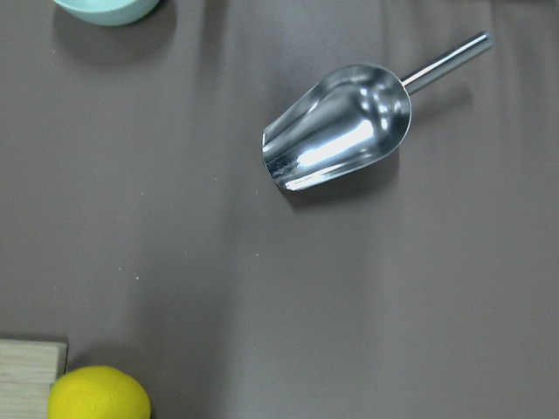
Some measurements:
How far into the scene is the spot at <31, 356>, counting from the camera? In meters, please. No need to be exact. Estimated at 0.36 m.
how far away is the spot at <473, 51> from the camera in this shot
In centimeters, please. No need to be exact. I'd estimate 38 cm.
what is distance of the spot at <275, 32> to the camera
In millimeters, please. I'd say 441 mm.
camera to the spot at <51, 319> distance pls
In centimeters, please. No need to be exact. Roughly 39 cm from the viewpoint.
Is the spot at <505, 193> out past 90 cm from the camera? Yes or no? no
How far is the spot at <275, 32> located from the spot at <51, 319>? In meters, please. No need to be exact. About 0.37 m apart.
